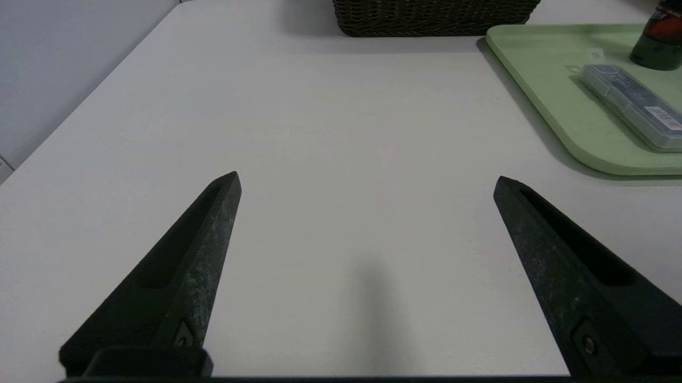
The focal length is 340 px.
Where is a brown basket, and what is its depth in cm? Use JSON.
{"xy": [368, 17], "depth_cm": 40.6}
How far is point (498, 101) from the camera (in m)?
0.322
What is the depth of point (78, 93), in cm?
34.2
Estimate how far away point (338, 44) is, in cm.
41.9
